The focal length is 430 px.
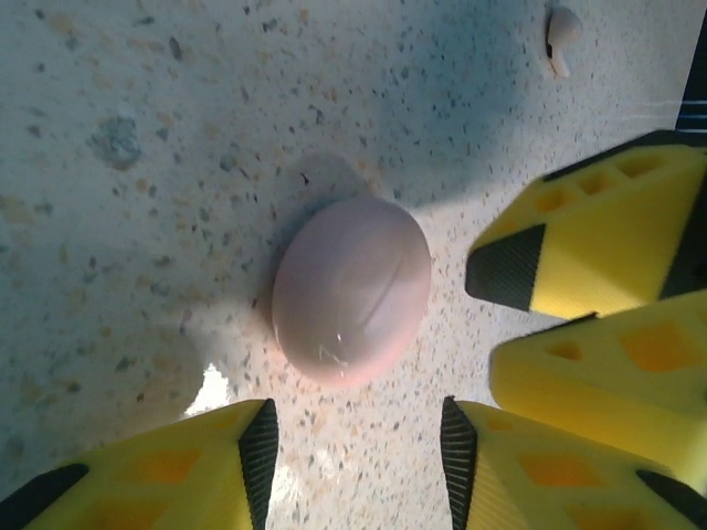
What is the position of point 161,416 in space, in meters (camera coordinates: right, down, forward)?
(-0.040, 0.032, 0.090)

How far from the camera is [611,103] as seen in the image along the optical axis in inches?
11.54

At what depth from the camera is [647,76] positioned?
1.175 feet

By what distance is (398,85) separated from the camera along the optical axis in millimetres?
123

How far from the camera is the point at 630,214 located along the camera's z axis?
0.109 m

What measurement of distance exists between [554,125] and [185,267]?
0.206 metres

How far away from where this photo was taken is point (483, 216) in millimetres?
182

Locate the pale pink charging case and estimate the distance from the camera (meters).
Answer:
[351,289], 0.095 meters

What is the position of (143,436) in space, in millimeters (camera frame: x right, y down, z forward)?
(-35, 29, 71)

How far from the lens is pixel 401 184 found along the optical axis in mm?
135

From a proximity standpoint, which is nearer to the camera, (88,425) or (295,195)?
(88,425)

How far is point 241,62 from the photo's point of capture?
8.6cm

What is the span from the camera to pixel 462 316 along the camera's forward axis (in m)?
0.189

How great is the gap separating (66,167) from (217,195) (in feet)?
0.089

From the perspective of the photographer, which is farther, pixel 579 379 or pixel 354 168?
pixel 354 168

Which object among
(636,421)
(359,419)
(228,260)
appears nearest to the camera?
(636,421)

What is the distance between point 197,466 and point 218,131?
0.200 feet

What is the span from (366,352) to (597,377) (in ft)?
0.164
